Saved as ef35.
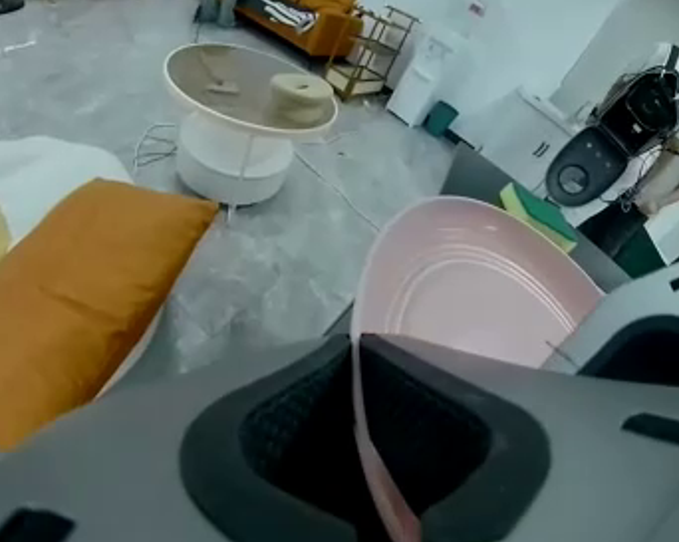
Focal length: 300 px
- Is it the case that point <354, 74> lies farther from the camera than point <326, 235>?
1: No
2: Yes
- 2
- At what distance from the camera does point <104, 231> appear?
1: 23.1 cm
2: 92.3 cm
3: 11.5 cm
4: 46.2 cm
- 4
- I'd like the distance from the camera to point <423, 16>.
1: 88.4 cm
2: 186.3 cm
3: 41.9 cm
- 2
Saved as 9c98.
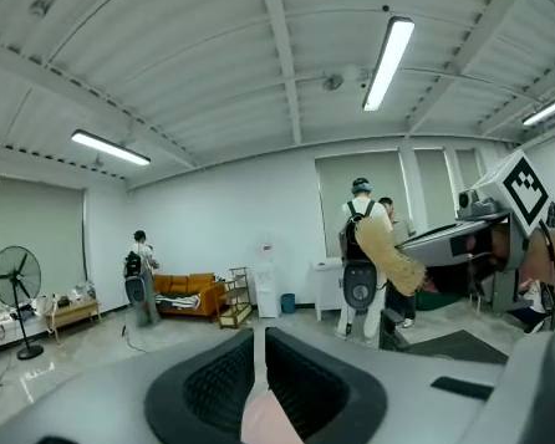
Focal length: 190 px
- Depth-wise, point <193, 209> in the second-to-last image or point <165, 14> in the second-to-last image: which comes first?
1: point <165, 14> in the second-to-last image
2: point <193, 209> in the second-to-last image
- 2
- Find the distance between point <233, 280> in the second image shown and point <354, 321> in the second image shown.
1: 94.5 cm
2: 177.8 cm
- 2
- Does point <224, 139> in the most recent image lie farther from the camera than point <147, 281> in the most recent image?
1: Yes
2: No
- 1
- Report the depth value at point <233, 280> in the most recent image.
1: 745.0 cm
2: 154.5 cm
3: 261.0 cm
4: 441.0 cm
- 3
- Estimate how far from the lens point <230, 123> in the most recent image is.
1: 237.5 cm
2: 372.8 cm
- 1
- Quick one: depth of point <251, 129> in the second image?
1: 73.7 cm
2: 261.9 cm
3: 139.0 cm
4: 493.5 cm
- 2
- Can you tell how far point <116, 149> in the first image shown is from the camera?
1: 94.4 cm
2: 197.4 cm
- 1
